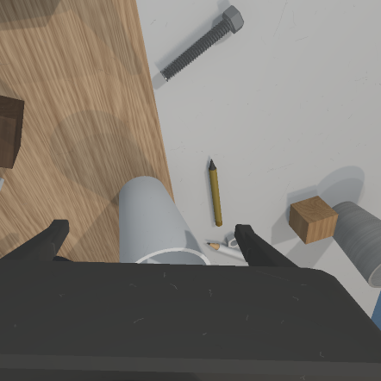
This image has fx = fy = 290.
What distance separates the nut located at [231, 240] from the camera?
Its depth is about 0.364 metres.

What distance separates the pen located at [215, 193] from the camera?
Its depth is about 0.312 metres.

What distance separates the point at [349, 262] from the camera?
Its depth is about 0.493 metres.

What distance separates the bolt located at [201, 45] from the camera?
Its depth is about 0.217 metres.

